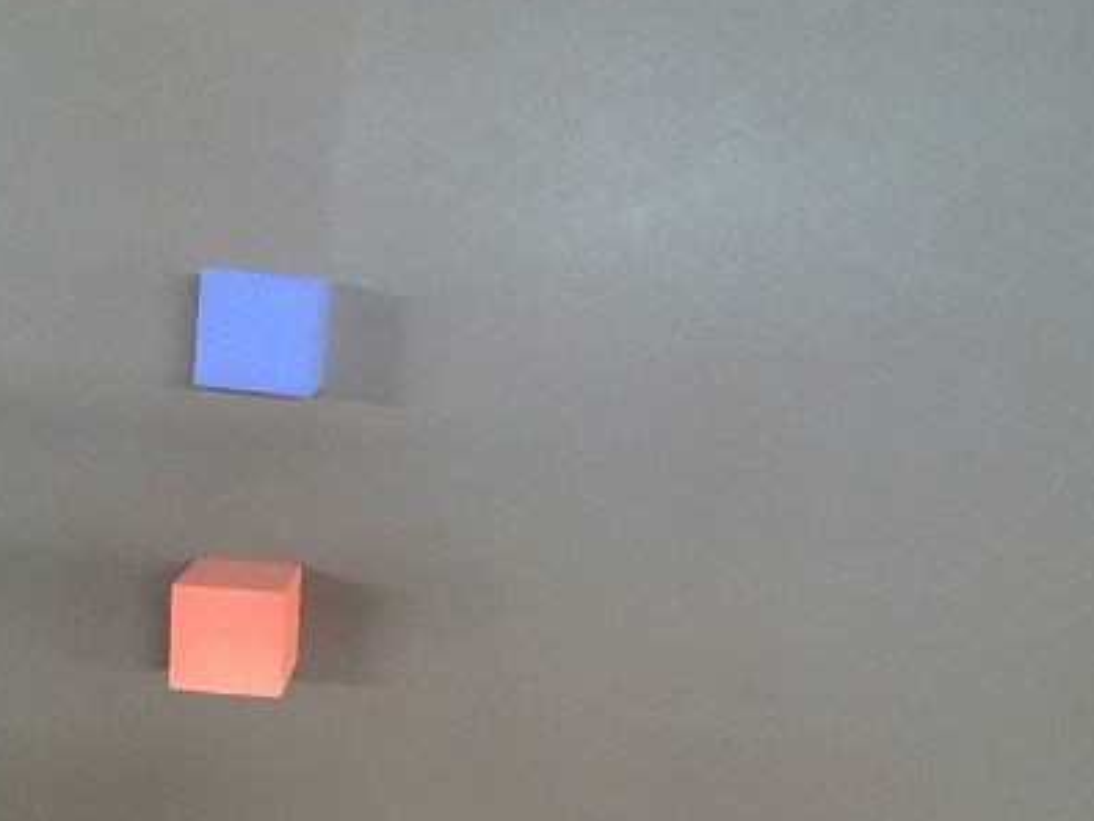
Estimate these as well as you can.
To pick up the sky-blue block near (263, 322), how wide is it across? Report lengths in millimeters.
~66 mm
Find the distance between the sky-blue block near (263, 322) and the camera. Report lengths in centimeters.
~54.4 cm
